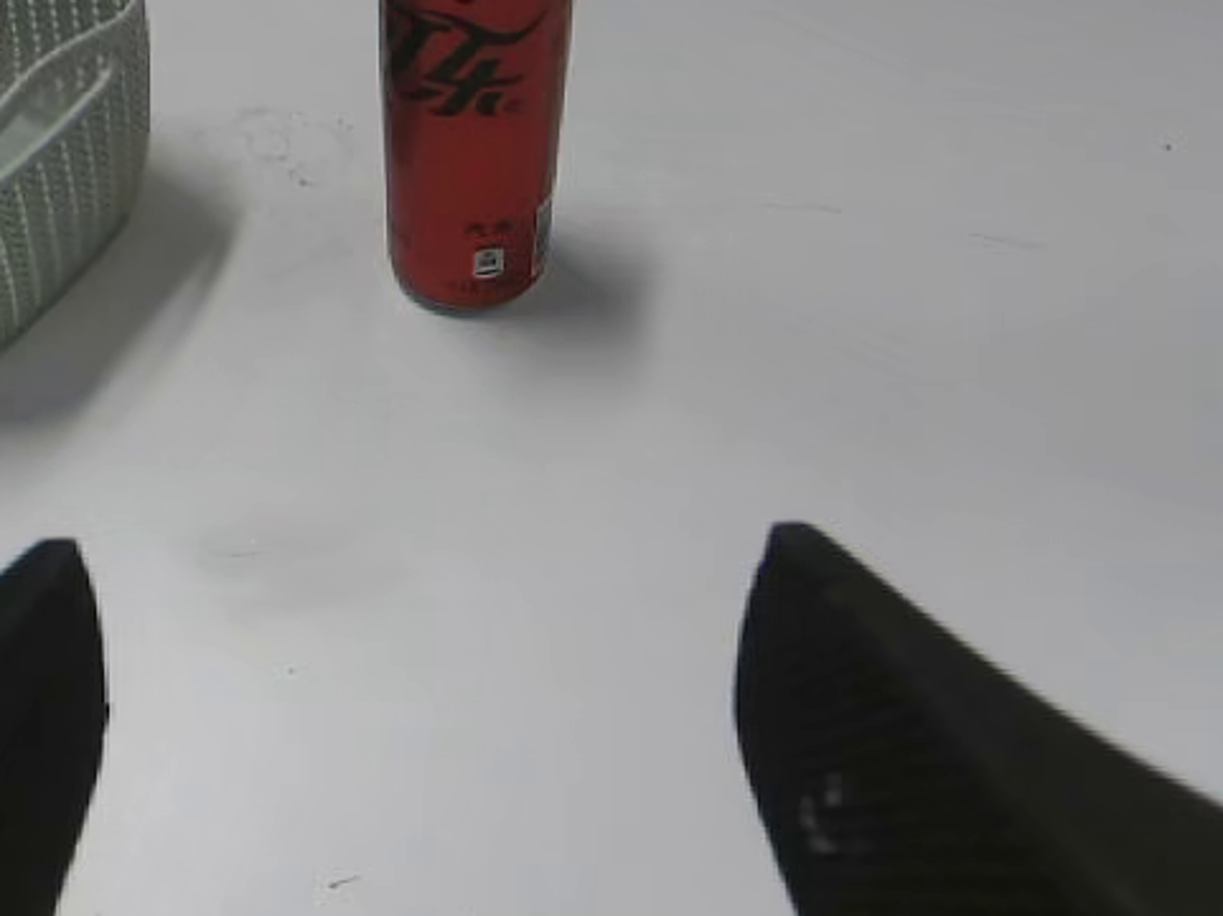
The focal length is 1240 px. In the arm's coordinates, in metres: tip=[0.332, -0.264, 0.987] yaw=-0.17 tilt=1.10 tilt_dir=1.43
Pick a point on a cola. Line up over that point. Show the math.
Cola: pixel (479, 75)
Going straight down, the gripper lands: below the image
Gap right in the image ≈ 0.013 m
Gap up in the image ≈ 0.220 m
Image right, in the arm's axes = (cos(yaw), sin(yaw)) = (cos(-0.17), sin(-0.17)) = (0.986, -0.169)
Image up, in the arm's axes = (-sin(yaw), cos(yaw)) = (0.169, 0.986)
Move = gap right × image right + gap up × image up = 0.013 × (0.986, -0.169) + 0.220 × (0.169, 0.986) = (0.050, 0.215) m
New position = tip + move = (0.332, -0.264) + (0.050, 0.215) = (0.382, -0.049) m
Length of the move = √(0.050² + 0.215²) = 0.221 m
Lined up before the move (within 0.02 m)? 0.221 ≥ 0.02, so no
